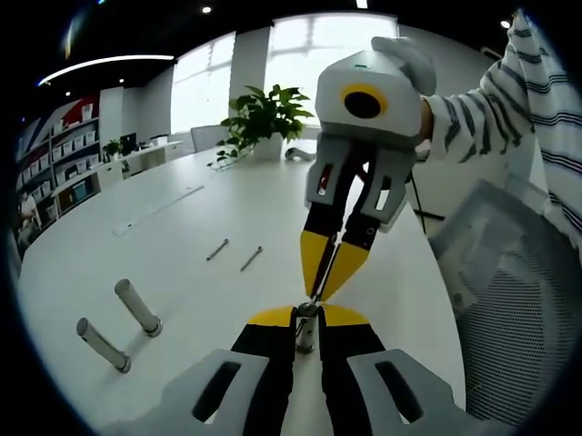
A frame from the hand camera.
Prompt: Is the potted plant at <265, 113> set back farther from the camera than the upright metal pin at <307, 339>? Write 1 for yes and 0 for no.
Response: 1

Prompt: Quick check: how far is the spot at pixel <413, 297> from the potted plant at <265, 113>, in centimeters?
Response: about 83.3 centimeters

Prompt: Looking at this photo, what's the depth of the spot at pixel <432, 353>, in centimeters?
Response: about 12.8 centimeters

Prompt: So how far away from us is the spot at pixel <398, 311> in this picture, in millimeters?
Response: about 182 millimeters

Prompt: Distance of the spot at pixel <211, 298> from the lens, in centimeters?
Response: about 18.5 centimeters

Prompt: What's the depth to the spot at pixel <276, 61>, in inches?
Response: about 76.2 inches

